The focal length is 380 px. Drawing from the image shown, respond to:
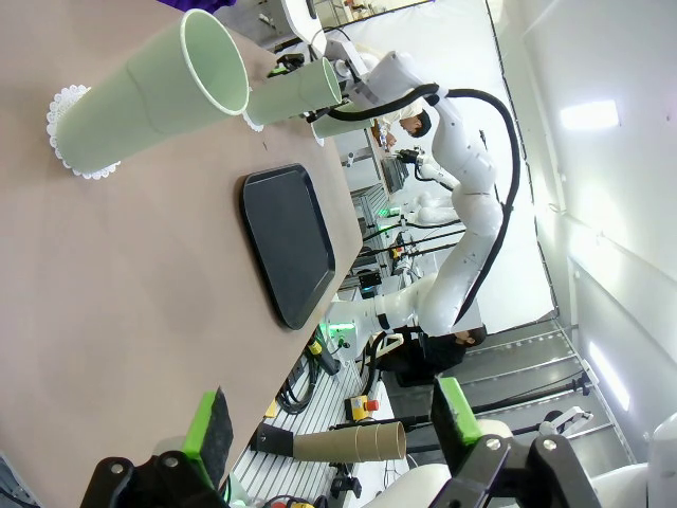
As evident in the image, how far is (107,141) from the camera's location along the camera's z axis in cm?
25.1

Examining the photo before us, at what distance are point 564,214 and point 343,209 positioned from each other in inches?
146.90

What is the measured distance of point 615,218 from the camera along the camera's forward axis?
2.844 meters

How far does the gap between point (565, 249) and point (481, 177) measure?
400.2 centimetres

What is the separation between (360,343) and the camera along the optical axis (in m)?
1.183

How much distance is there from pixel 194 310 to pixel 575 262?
443.7 cm

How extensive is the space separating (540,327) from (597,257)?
4.176 feet

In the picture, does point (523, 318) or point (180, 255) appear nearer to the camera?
point (180, 255)

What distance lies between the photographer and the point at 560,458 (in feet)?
0.269

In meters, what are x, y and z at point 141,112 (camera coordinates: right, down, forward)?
(-0.136, -0.102, 0.229)

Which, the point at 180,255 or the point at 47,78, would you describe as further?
the point at 180,255

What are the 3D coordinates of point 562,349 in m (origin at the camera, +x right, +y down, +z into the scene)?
(2.772, 1.118, 4.065)

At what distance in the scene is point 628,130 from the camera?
90.78 inches

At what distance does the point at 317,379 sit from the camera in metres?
1.017

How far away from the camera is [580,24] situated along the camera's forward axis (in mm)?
2387

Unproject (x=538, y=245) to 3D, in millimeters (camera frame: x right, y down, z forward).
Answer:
(2175, -149, 3738)

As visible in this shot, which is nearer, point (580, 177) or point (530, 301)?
point (580, 177)

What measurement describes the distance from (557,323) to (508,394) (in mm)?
1178

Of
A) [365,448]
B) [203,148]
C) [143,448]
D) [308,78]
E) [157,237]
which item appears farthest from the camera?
[365,448]

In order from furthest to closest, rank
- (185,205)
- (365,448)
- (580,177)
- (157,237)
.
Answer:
(580,177) > (365,448) > (185,205) > (157,237)

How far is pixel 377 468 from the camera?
1.183 metres

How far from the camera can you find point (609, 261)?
3079 mm

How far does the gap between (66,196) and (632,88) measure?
3.321 meters
